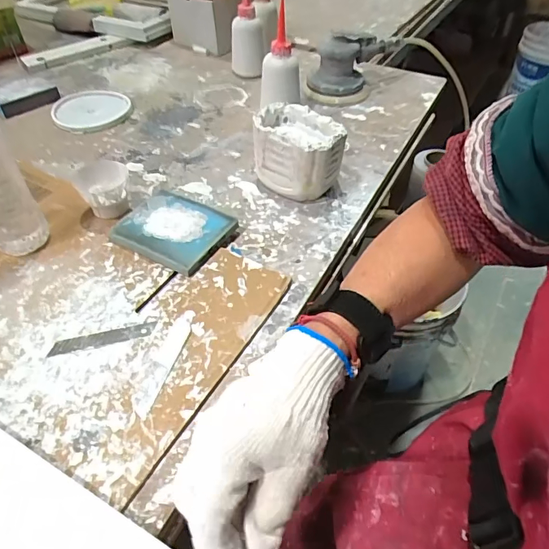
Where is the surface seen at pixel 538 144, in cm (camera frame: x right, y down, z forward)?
(14.1, -6.9, 24.3)

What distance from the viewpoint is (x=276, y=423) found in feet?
0.844

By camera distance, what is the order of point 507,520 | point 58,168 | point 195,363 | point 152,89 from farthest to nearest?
point 152,89 > point 58,168 > point 195,363 > point 507,520

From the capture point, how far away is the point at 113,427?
380 millimetres

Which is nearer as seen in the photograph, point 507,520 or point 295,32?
point 507,520

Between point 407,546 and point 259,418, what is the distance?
0.141m

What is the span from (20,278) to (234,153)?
32.8cm

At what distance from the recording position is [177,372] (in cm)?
41.5

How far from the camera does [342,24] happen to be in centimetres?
115.3

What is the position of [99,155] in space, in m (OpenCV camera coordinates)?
(-0.257, -0.175, 0.672)

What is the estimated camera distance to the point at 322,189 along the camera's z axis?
0.588 meters

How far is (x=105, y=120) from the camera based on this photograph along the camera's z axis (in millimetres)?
725

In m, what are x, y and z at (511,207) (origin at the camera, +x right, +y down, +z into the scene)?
(0.143, -0.041, 0.276)

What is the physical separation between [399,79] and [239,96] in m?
0.300

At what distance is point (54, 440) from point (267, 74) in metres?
0.578

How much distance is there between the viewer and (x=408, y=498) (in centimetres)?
31.9

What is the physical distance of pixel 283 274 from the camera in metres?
0.500

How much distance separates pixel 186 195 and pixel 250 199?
0.278 ft

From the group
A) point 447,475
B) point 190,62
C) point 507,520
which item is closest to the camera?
point 507,520

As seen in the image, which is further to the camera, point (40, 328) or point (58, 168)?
point (58, 168)

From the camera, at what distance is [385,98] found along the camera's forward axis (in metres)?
0.784

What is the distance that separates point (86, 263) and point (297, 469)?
0.355 metres

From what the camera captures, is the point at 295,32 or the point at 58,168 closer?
the point at 58,168
